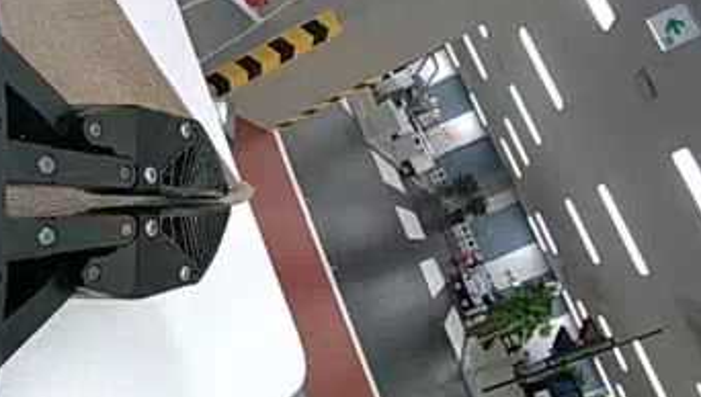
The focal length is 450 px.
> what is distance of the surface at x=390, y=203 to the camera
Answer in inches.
about 251.9 inches
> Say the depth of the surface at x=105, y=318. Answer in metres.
about 0.254 metres
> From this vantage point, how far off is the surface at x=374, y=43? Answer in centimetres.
about 240.5 centimetres
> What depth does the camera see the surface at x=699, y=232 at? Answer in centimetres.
about 360.4 centimetres
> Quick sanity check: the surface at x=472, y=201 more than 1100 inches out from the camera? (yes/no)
no
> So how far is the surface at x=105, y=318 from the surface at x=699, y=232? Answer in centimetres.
about 459.3 centimetres
